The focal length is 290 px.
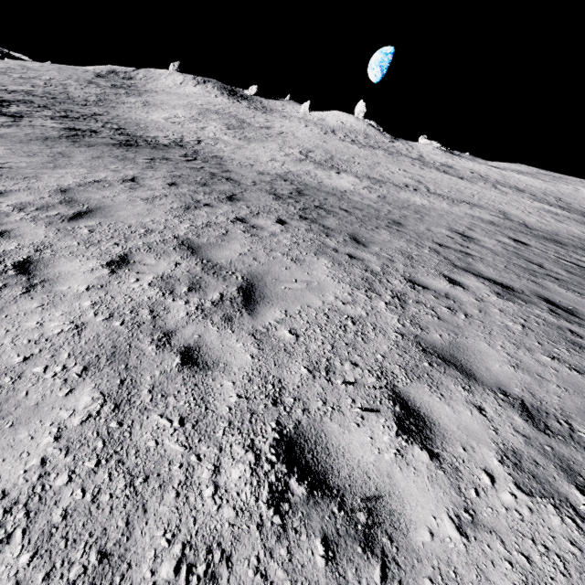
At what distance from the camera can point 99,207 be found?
19.8 feet

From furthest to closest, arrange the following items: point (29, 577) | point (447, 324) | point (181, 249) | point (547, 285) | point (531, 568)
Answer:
1. point (547, 285)
2. point (181, 249)
3. point (447, 324)
4. point (531, 568)
5. point (29, 577)

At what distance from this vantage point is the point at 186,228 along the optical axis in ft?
19.0

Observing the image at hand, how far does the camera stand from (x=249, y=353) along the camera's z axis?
2.92 meters

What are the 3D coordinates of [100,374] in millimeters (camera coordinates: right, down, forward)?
(-1600, 680, 2432)

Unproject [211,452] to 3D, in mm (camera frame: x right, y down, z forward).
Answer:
(-554, 1093, 2004)

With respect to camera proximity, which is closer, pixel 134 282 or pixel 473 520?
pixel 473 520

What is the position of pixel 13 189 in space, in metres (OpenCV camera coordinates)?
(-5.94, -2.19, 6.22)

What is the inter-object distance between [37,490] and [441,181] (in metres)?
30.2

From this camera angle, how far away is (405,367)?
3057 mm

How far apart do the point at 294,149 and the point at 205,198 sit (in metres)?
23.7

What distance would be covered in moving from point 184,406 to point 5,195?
22.0 ft

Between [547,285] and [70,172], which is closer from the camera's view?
[547,285]

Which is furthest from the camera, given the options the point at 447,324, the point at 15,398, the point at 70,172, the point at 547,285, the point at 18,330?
the point at 70,172

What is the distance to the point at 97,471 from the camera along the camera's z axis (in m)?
1.80

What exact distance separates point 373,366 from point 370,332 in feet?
2.06

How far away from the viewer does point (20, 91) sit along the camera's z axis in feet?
90.2

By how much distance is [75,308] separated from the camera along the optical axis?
312 cm

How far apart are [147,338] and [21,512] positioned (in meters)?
1.50

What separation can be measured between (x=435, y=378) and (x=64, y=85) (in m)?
54.1

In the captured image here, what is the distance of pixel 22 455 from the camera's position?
1.81 m

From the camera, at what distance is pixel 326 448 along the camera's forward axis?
2.14m

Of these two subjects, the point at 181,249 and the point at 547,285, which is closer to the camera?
the point at 181,249
